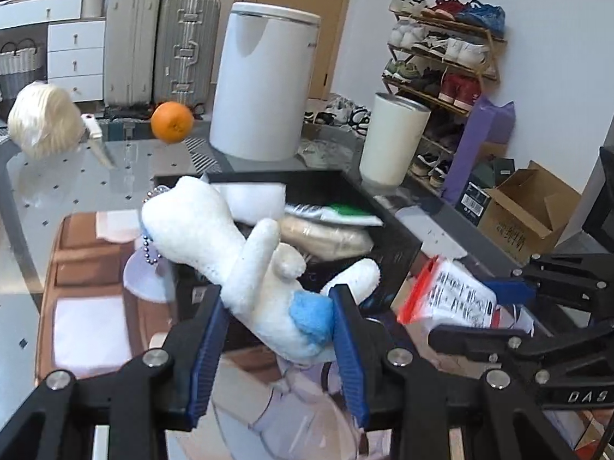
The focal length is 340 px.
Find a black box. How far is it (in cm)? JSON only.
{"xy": [396, 227], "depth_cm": 25.2}
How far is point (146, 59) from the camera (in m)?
1.649
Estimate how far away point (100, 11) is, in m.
1.450
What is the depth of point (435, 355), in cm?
23.0
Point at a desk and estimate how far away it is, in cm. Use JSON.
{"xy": [9, 281], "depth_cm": 21.0}
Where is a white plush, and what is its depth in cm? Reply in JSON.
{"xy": [249, 276], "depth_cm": 11.1}
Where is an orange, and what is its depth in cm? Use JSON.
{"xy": [171, 121], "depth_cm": 45.2}
